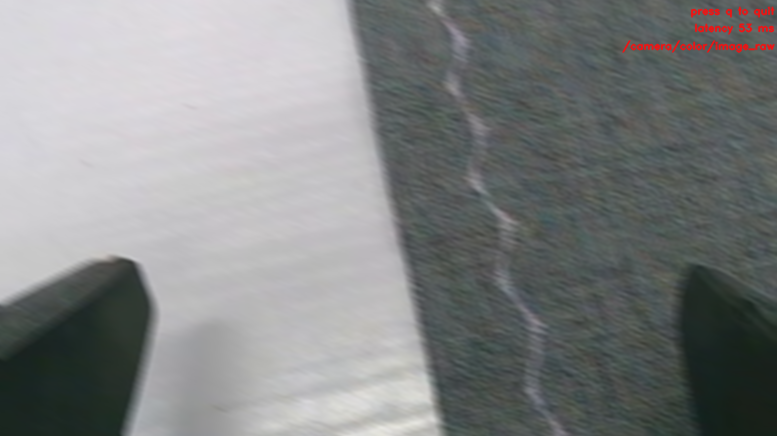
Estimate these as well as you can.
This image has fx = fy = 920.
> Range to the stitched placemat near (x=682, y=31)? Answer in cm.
20.3 cm
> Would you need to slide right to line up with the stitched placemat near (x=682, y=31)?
Yes
